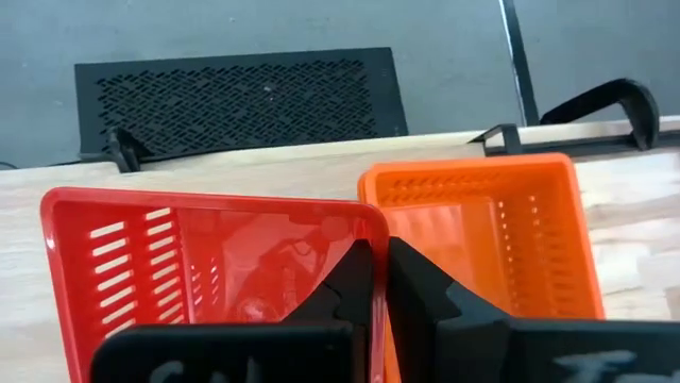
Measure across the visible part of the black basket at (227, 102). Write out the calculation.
Real size: about 59.1 cm
Opposite edges: (78, 115), (400, 97)
Size in the image = sqrt((400 - 78)^2 + (115 - 97)^2) = 323 px
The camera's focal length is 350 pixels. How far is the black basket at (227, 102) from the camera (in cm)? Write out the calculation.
Depth = focal length * real size / size in the image = 350 * 59.1 / 323 = 64.0 cm
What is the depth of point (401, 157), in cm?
38.1
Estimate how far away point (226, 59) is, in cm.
65.4
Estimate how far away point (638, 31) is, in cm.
161.5
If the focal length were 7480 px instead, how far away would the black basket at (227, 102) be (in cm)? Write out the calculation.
Depth = focal length * real size / size in the image = 7480 * 59.1 / 323 = 1368.6 cm
